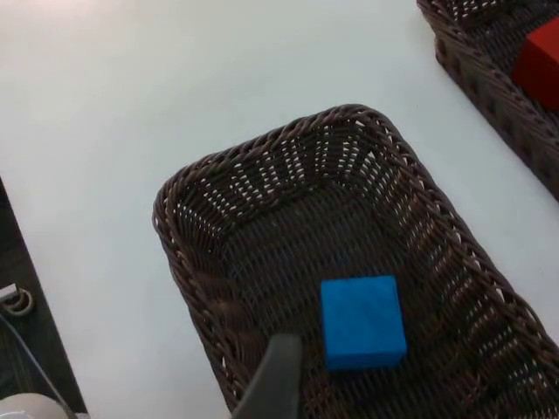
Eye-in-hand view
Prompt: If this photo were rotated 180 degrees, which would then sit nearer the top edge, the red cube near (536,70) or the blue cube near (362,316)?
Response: the blue cube

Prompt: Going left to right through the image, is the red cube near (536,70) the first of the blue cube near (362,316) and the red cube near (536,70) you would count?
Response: no

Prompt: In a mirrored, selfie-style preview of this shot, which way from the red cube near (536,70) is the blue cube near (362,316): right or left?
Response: right

